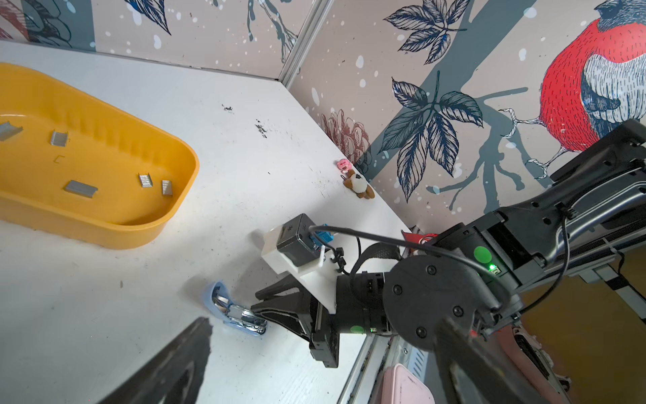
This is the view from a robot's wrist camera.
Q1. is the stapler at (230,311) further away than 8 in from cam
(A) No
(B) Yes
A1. (B)

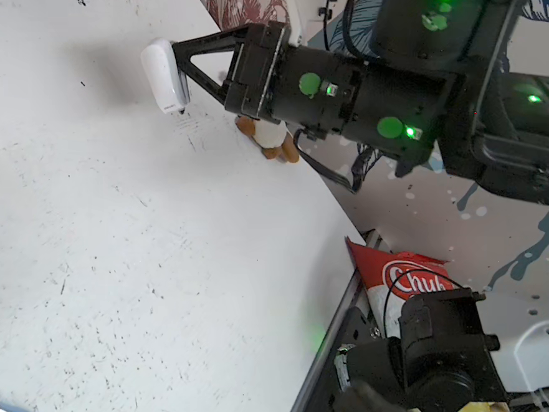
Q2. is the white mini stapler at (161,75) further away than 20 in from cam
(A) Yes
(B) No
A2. (B)

